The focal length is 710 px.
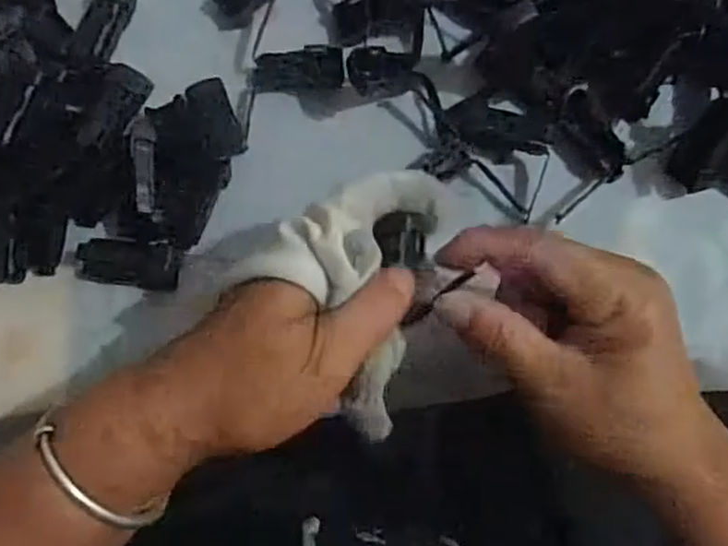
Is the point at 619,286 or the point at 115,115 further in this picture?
the point at 115,115

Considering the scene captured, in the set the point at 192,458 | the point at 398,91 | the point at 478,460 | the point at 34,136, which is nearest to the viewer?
the point at 192,458

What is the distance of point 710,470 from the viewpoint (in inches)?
10.58

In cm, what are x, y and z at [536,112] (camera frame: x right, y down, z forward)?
(8.9, -8.4, 37.0)

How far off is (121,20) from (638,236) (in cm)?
29.5

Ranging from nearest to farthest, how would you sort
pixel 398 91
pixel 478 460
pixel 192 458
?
pixel 192 458 → pixel 398 91 → pixel 478 460

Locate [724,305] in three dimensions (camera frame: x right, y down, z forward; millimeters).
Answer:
(174, 16, 348)

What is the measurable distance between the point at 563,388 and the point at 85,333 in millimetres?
224

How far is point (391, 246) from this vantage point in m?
0.282

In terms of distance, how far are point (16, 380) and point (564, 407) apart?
250mm

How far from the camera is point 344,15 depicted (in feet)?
1.249

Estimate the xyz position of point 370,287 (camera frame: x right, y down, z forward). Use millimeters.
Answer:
(2, 5, 258)

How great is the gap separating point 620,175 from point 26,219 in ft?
0.978

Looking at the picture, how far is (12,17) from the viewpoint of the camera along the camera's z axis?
374mm

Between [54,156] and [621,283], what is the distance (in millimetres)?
266

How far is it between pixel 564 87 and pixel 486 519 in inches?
10.53

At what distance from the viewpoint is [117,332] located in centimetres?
34.0

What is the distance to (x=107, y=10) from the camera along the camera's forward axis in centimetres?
37.7

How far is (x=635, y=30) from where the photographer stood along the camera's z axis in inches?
13.91

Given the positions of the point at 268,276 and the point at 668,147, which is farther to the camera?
the point at 668,147

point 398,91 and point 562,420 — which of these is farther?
point 398,91

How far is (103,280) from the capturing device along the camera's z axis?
35.0cm

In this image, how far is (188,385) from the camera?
0.806 ft
